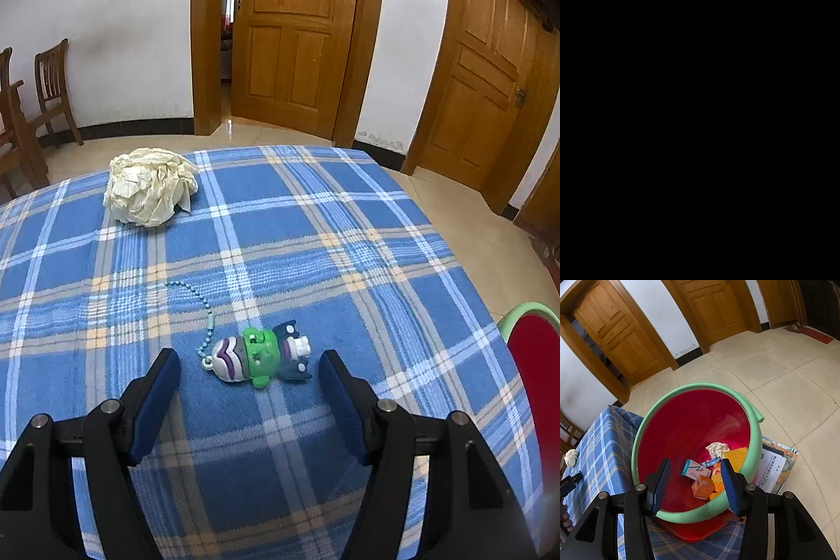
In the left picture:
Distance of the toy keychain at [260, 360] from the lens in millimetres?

109 millimetres.

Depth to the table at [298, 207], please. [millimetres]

199 millimetres.

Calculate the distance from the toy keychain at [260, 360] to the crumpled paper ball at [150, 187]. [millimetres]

124 millimetres.

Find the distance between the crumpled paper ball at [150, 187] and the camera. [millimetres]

146 millimetres.

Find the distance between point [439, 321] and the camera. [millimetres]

150 millimetres.

